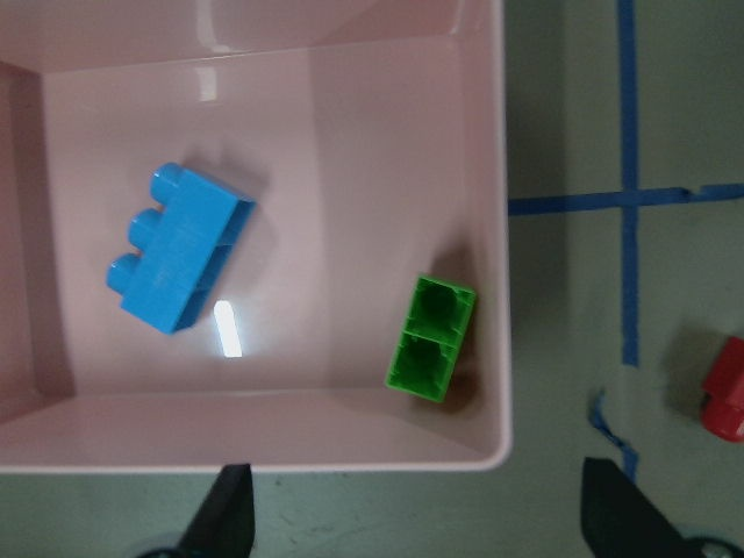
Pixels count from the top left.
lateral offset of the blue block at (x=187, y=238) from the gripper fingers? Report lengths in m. left 0.123 m
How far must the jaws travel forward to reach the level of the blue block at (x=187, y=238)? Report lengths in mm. 168 mm
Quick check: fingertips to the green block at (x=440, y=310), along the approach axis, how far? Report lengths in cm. 15.9 cm
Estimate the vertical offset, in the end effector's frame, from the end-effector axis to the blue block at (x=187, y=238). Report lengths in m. up 0.063 m
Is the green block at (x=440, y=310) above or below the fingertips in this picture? above
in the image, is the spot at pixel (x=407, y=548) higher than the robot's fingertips no
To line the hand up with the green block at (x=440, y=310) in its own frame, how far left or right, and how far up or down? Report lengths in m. right 0.026 m / up 0.022 m
